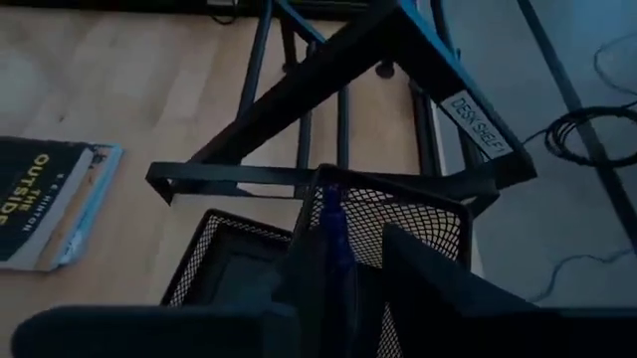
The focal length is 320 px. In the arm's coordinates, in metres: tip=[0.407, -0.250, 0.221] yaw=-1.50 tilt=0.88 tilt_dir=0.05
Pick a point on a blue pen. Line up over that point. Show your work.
Blue pen: pixel (334, 224)
Spot straight below the gripper: (324, 318)
Gap right in the picture ≈ -0.006 m, after correcting for the viewing angle (in raw pixels, the point is right of the landing spot)
Gap up in the picture ≈ 0.000 m
Picture right, in the arm's axes = (cos(yaw), sin(yaw)) = (cos(-1.50), sin(-1.50)) = (0.071, -0.997)
Picture up, in the arm's axes = (-sin(yaw), cos(yaw)) = (0.997, 0.071)
Move = gap right × picture right + gap up × picture up = -0.006 × (0.071, -0.997) + 0.000 × (0.997, 0.071) = (0.000, 0.006) m
New position = tip + move = (0.407, -0.250) + (0.000, 0.006) = (0.407, -0.244) m
Distance to move = √(0.000² + 0.006²) = 0.006 m
Already lined up (within 0.02 m)? 0.006 < 0.02, so yes
